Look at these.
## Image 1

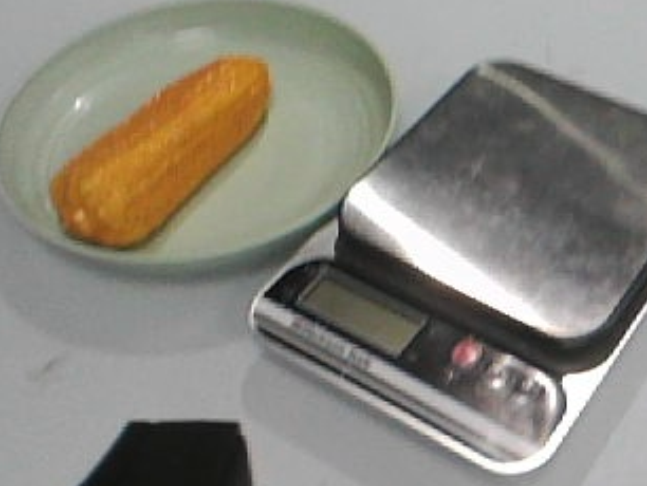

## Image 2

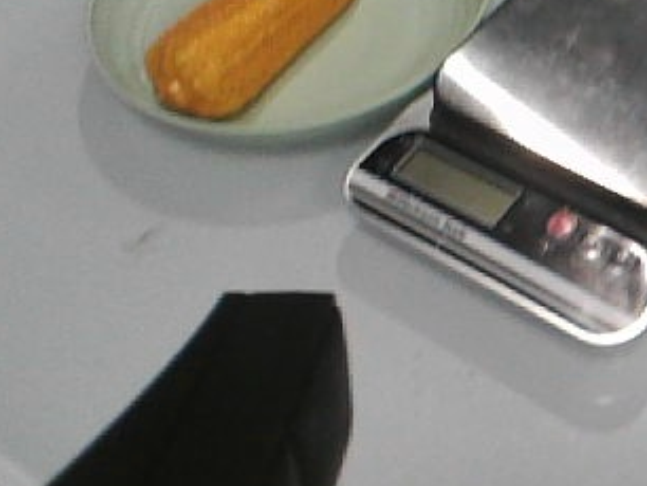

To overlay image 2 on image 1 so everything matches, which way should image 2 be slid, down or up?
down

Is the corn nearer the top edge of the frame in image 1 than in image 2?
no

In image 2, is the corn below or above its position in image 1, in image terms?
above

